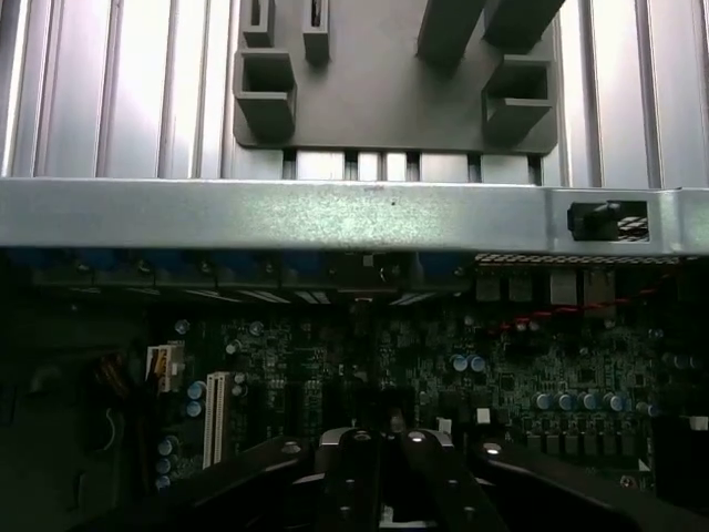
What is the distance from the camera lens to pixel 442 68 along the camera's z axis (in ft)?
0.933

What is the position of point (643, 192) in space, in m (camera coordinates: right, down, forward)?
(0.070, -0.019, 0.105)

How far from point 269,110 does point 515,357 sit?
19.9 cm

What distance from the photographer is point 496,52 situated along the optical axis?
0.941 ft

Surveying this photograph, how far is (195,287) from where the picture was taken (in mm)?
144

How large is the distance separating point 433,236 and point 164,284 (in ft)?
0.297

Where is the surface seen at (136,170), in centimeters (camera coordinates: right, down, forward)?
(-13.8, -6.5, 27.7)

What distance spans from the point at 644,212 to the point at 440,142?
0.187 meters

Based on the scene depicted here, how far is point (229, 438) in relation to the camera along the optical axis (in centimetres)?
23.7

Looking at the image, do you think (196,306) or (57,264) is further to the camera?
(196,306)

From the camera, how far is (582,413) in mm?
242

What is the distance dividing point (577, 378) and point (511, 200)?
18.5 centimetres

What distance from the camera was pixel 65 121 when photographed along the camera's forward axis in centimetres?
28.0

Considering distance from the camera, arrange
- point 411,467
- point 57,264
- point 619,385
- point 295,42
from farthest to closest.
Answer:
point 295,42, point 619,385, point 57,264, point 411,467

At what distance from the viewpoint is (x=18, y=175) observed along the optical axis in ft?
0.903

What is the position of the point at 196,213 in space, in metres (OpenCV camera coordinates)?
(-0.036, -0.013, 0.101)

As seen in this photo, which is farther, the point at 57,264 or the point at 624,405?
the point at 624,405

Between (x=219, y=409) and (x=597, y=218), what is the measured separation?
19.9 cm

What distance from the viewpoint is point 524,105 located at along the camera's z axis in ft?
0.793

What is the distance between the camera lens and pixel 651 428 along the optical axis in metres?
0.242

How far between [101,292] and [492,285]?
185 millimetres

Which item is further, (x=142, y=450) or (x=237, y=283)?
(x=142, y=450)

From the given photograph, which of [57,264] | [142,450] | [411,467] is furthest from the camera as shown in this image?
[142,450]
